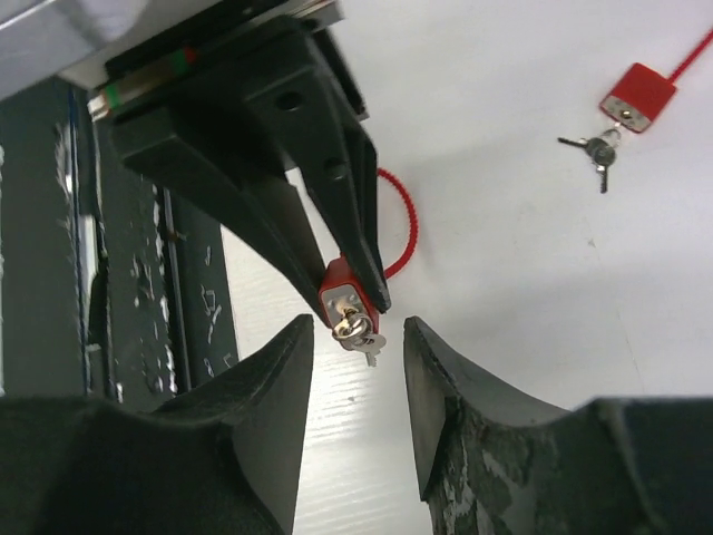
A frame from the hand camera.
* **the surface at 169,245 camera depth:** 0.314 m
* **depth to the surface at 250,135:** 0.154 m
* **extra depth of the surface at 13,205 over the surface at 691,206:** 0.044 m
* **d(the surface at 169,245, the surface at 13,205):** 0.122 m
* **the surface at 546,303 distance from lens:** 0.270 m
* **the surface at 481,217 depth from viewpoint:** 0.286 m
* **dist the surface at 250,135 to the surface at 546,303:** 0.205 m
